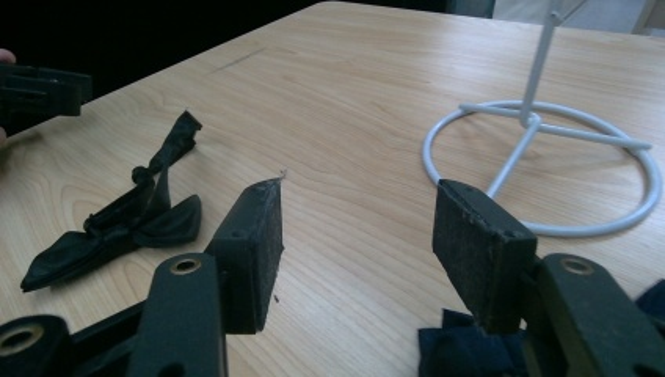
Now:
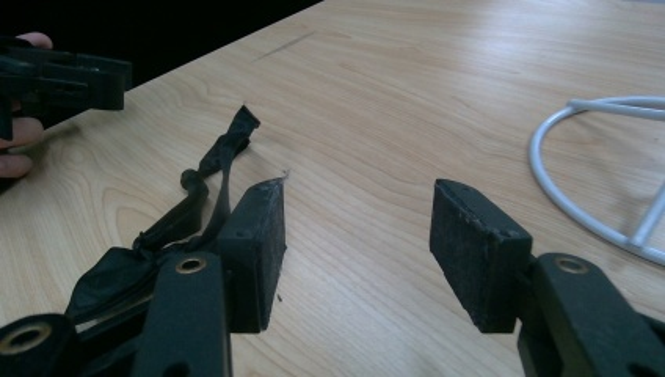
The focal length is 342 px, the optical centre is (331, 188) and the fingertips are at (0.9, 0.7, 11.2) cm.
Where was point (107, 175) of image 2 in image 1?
[66, 174]
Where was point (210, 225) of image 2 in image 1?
[149, 208]
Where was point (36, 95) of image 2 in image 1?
[0, 102]
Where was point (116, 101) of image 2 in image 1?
[73, 107]
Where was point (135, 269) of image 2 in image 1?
[85, 245]
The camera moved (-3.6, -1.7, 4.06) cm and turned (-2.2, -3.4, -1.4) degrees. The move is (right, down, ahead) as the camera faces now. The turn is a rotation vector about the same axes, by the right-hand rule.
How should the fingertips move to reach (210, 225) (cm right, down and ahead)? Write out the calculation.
Match in image 1: (149, 208)
Lens distortion: small
With the camera's turn undone = (149, 208) rotated by (2.2, 3.4, 1.4) degrees = (174, 190)
Shift in x = 174 - 210 = -36 px
Pixels from centre = 174 - 331 = -157 px
Depth = (focal length * move right - pixels from centre * move ahead) / shift = (342 * (-3.6) - (-157) * 4.06) / (-36) = (-1231.2 - (-637.42)) / (-36) = -593.78 / (-36) = 16.5 cm
Right of the camera = (x - centre x) * depth / focal length = (210 - 331) * 16.5 / 342 = -5.8 cm
Down from the camera = (y - centre y) * depth / focal length = (225 - 188) * 16.5 / 342 = 1.8 cm
From the fingertips = (right, down, depth) - fingertips = (-5.8, 1.8, 16.5) - (0.9, 0.7, 11.2) = (-6.7, 1.1, 5.3) cm
Between the fingers? no
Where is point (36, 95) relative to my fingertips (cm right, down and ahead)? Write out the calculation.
Match in image 1: (0, 102)
Lens distortion: small, but the shift is too small to rely on once the turn is undone
Depth by eye ~ 19.4 cm
Right of the camera ~ -16.9 cm
Down from the camera ~ -5.3 cm
From the fingertips = (right, down, depth) - fingertips = (-16.9, -5.3, 19.4) - (0.9, 0.7, 11.2) = (-17.8, -6.0, 8.2) cm
Between the fingers? no
